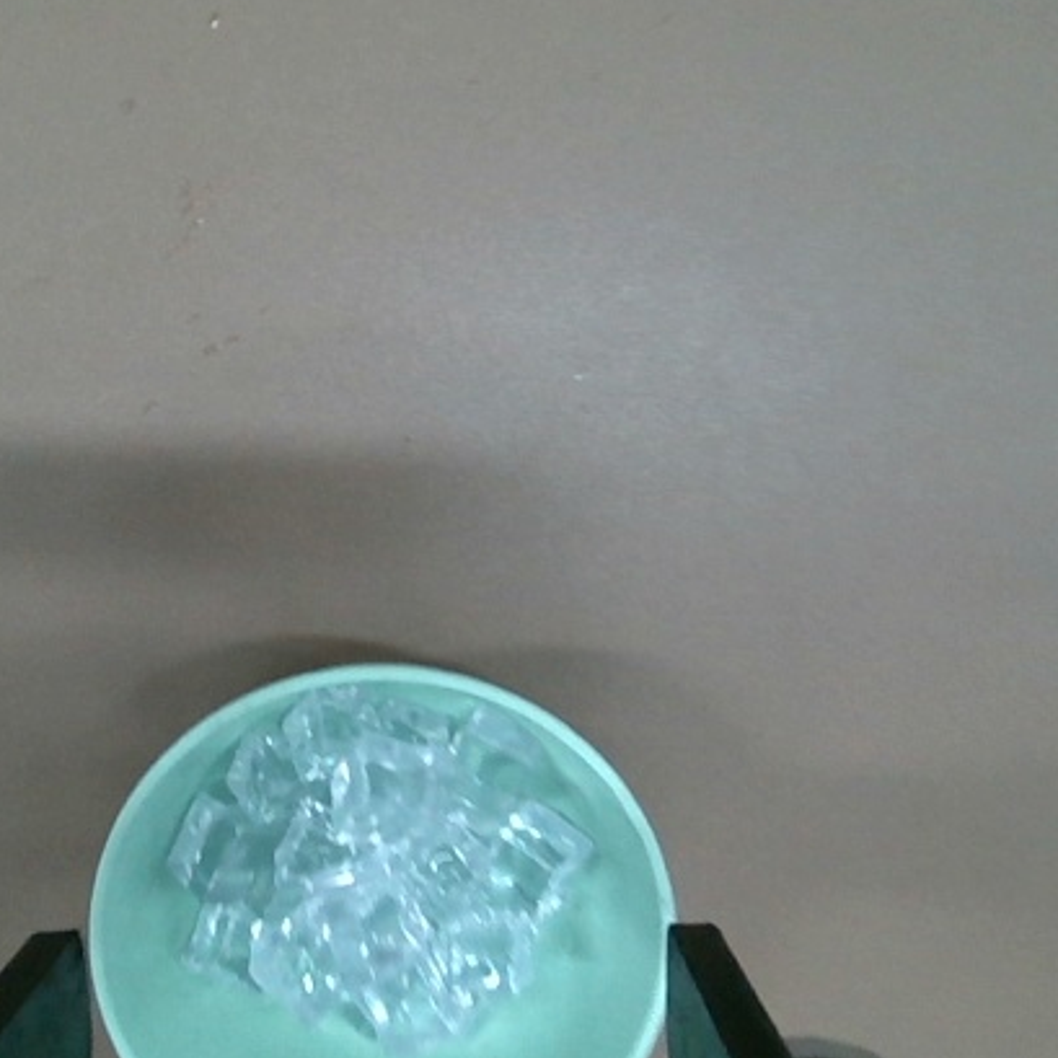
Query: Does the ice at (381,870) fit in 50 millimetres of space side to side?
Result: No.
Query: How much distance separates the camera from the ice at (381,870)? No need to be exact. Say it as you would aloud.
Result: Two hundred fifty-three millimetres.
